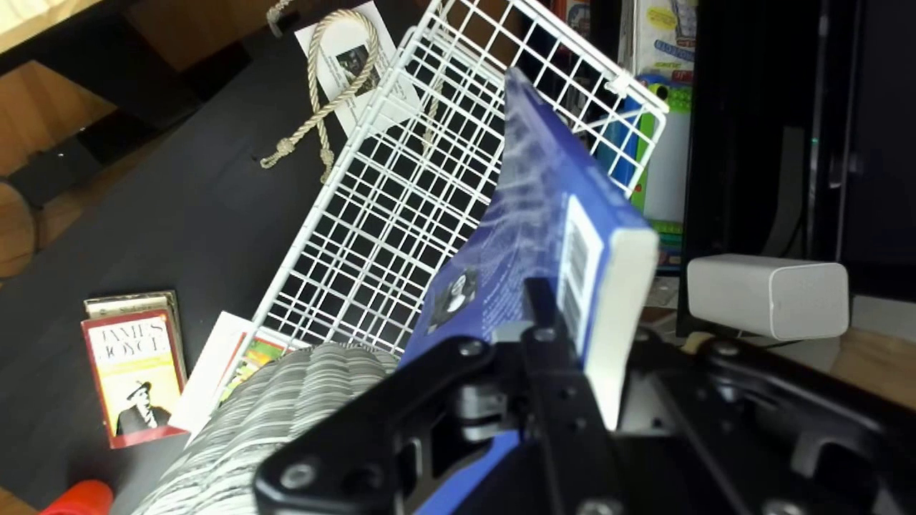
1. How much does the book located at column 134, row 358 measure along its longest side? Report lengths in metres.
approximately 0.180 m
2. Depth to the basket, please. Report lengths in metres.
approximately 0.787 m
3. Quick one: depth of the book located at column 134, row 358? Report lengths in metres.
approximately 0.719 m
